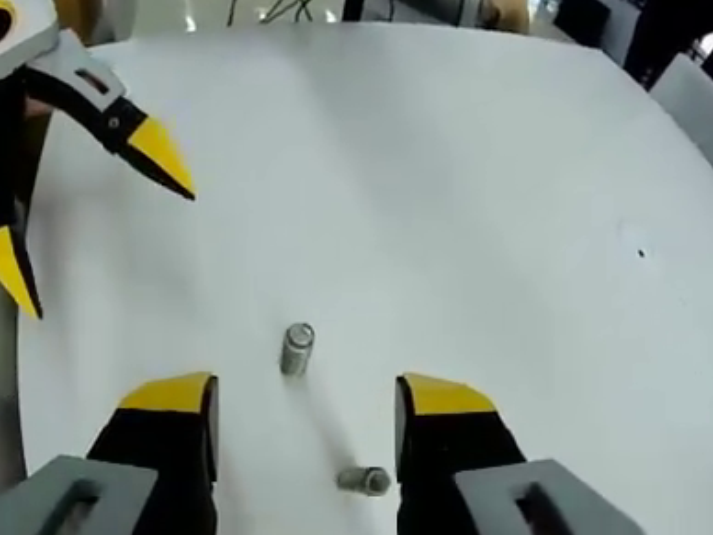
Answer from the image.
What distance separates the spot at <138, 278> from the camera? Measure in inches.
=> Around 9.5 inches.
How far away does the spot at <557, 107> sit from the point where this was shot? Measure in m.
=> It's about 0.518 meters away.
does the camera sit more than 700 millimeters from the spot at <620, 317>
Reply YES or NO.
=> NO
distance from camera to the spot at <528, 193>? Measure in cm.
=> It's about 37.9 centimeters away.
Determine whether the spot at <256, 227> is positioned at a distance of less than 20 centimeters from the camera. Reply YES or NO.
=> NO
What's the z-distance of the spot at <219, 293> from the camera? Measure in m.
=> It's roughly 0.250 meters from the lens.
